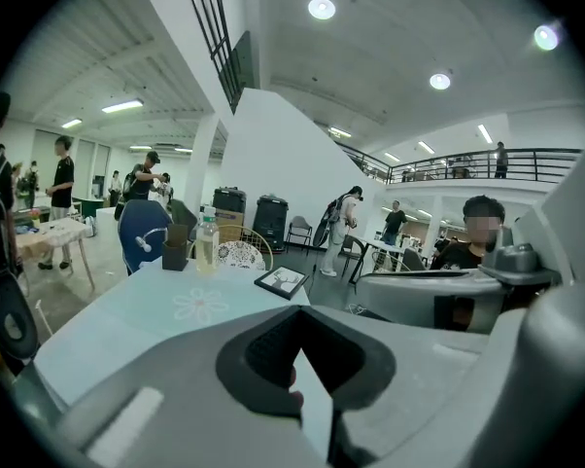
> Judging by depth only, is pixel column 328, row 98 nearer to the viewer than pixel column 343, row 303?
No.
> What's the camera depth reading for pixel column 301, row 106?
About 4.83 m.
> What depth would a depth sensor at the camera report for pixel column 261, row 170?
About 3.01 m.
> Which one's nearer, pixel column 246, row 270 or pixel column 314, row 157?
Pixel column 246, row 270.
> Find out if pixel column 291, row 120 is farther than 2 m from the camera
Yes.
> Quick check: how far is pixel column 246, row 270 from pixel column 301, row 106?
About 6.81 m.
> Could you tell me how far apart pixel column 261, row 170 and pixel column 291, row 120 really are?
About 1.40 m.
